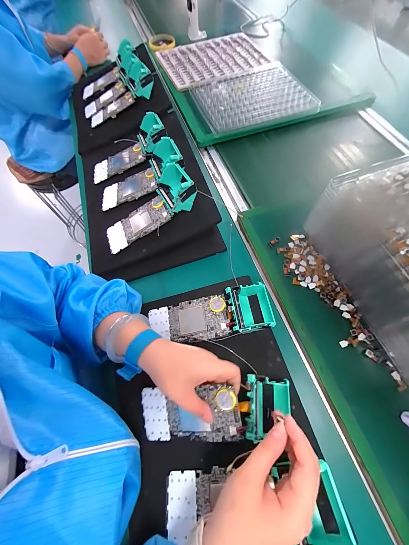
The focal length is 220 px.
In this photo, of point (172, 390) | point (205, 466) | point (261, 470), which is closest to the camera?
point (261, 470)

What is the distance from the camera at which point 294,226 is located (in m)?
0.402

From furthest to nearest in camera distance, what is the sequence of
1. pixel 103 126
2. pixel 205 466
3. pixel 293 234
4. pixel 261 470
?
pixel 103 126
pixel 293 234
pixel 205 466
pixel 261 470

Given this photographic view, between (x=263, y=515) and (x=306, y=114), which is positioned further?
(x=306, y=114)

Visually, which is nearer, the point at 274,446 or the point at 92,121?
the point at 274,446

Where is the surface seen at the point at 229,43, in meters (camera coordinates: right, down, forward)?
(0.091, -0.814, 0.774)

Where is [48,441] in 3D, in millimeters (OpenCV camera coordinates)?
(-148, 161, 207)

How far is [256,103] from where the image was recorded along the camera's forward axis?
22.37 inches

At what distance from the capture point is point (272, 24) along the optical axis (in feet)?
2.923

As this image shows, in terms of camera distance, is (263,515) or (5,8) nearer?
(263,515)

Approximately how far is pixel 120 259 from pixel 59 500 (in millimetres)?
302

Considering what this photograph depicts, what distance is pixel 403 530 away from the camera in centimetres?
25.5

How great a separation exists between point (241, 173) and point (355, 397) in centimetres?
62.6

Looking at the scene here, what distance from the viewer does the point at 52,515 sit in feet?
0.614

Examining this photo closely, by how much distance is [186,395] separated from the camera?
9.73 inches

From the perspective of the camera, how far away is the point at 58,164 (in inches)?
33.18

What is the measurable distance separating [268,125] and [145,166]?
0.344 meters

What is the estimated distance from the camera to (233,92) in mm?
600

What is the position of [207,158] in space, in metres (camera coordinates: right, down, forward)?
(0.007, -0.287, 0.548)

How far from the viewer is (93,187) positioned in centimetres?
48.0

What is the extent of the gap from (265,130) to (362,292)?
0.466 metres

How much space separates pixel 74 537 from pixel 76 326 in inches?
7.90

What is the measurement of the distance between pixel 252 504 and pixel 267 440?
47 millimetres
